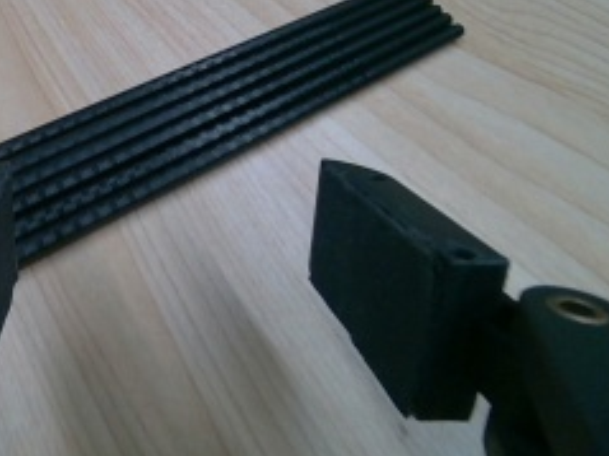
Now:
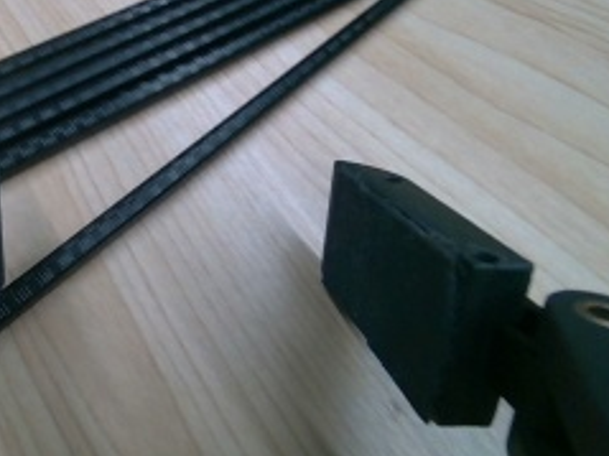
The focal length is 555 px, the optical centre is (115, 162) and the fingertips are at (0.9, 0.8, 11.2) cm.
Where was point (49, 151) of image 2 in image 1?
[107, 200]
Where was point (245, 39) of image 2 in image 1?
[277, 101]
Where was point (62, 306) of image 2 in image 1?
[116, 331]
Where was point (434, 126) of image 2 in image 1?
[445, 181]
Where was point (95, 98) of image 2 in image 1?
[145, 152]
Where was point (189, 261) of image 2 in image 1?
[225, 297]
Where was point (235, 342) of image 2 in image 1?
[264, 370]
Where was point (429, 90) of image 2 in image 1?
[439, 148]
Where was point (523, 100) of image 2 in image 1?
[527, 159]
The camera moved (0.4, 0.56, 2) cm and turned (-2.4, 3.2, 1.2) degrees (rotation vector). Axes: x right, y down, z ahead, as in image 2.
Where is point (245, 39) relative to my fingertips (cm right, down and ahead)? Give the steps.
Same point in image 1: (277, 101)
Lens distortion: small
Without the rotation = (277, 101) rotated by (2.4, -3.2, -1.2) degrees = (243, 75)
Parallax in y = 75 - 39 = 36 px
Pixels from centre = 75 - 162 = -87 px
Depth = (focal length * move down - pixels from centre * move ahead) / parallax = (555 * 0.56 - (-87) * 2) / 36 = (310.8 - (-174)) / 36 = 484.8 / 36 = 13.5 cm
Right of the camera = (x - centre x) * depth / focal length = (245 - 115) * 13.5 / 555 = 3.2 cm
Down from the camera = (y - centre y) * depth / focal length = (39 - 162) * 13.5 / 555 = -3.0 cm
Offset = (right, down, depth) - fingertips = (3.2, -3.0, 13.5) - (0.9, 0.8, 11.2) = (2.3, -3.8, 2.3) cm
Between the fingers? no
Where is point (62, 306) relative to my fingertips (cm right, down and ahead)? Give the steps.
Same point in image 1: (116, 331)
Lens distortion: small
Without the rotation = (116, 331) rotated by (2.4, -3.2, -1.2) degrees = (88, 306)
Parallax in x = 88 - 62 = 26 px
Pixels from centre = 88 - 115 = -27 px
Depth = (focal length * move right - pixels from centre * move ahead) / parallax = (555 * 0.4 - (-27) * 2) / 26 = (222 - (-54)) / 26 = 276 / 26 = 10.6 cm
Right of the camera = (x - centre x) * depth / focal length = (62 - 115) * 10.6 / 555 = -1.0 cm
Down from the camera = (y - centre y) * depth / focal length = (306 - 162) * 10.6 / 555 = 2.8 cm
Offset = (right, down, depth) - fingertips = (-1.0, 2.8, 10.6) - (0.9, 0.8, 11.2) = (-1.9, 2.0, -0.6) cm
Between the fingers? maybe
